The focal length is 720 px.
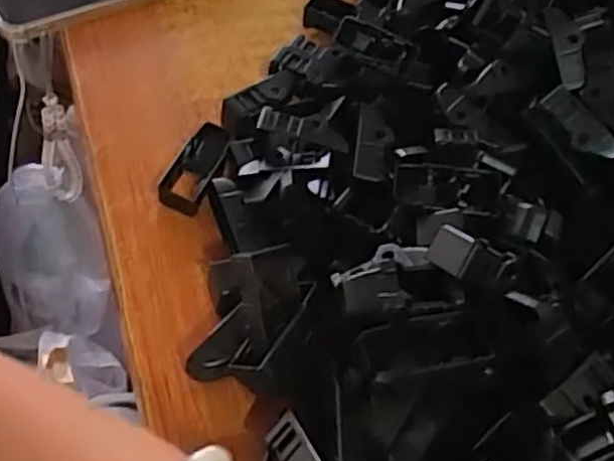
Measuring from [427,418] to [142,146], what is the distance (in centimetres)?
20.5

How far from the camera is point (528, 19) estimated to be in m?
0.402

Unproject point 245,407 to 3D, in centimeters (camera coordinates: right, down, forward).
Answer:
(-2.8, 7.5, 32.5)

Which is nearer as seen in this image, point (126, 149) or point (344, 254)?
point (344, 254)

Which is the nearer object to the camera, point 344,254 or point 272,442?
point 272,442

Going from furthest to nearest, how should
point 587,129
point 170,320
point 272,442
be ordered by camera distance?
1. point 587,129
2. point 170,320
3. point 272,442

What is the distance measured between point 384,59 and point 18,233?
0.581m

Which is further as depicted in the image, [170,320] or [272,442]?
[170,320]

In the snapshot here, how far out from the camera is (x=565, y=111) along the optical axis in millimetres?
387

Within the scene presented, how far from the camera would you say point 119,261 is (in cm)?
35.5

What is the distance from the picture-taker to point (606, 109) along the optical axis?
0.390 metres

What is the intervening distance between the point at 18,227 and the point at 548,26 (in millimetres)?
668

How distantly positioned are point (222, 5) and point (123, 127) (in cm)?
12.9

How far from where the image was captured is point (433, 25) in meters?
0.443

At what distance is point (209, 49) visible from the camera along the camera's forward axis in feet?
1.461

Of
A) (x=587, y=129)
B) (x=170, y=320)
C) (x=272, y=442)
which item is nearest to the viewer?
(x=272, y=442)

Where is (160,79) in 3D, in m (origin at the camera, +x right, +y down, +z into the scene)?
(-0.089, -0.091, 0.423)

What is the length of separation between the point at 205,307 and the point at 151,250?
4.2 cm

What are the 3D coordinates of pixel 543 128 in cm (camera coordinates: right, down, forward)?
(12.3, -5.4, 38.4)

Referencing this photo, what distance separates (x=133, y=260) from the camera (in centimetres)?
35.8

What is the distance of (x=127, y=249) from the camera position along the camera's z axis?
36.1cm

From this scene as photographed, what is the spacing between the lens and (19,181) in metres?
0.777

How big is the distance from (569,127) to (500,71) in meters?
0.046
